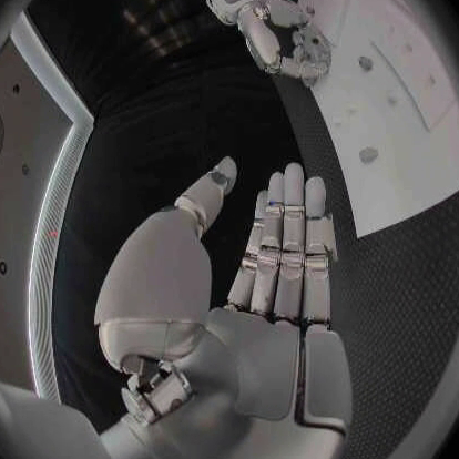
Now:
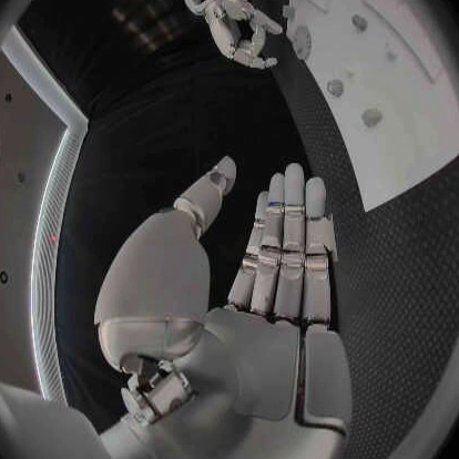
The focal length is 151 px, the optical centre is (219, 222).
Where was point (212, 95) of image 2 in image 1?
[218, 106]
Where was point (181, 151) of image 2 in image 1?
[185, 159]
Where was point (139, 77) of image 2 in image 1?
[147, 80]
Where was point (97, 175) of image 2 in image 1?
[101, 174]
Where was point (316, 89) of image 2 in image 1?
[319, 116]
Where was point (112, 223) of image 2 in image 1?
[114, 223]
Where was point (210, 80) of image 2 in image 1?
[216, 90]
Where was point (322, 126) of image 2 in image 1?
[322, 152]
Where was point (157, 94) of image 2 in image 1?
[165, 100]
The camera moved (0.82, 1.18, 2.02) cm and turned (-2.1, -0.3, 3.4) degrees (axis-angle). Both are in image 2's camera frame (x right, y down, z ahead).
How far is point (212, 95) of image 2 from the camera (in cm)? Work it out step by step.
In image 1: (218, 106)
Lens distortion: too large to triangulate
Depth by eye ≈ 94.0 cm
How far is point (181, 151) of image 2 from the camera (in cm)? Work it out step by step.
In image 1: (185, 159)
Lens distortion: too large to triangulate
Depth by eye ≈ 83.8 cm
